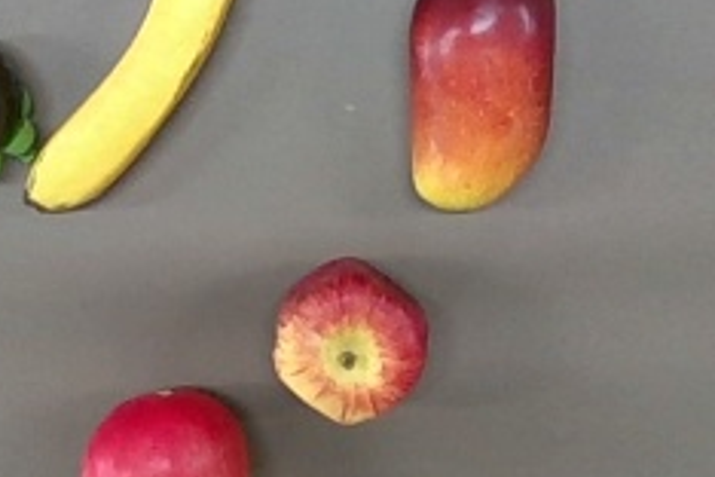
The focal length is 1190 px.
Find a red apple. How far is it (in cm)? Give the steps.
Position in the image: (352, 334)
Edges: (294, 285), (405, 396)
Apparent size = √((405 − 294)² + (396 − 285)²) = 157 px
Actual size ≈ 6.8 cm
Depth = focal length × actual size ÷ apparent size = 1190 × 6.8 ÷ 157 = 51.5 cm
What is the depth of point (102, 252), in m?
0.57
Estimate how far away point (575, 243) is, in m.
0.56
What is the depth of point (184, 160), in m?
0.56
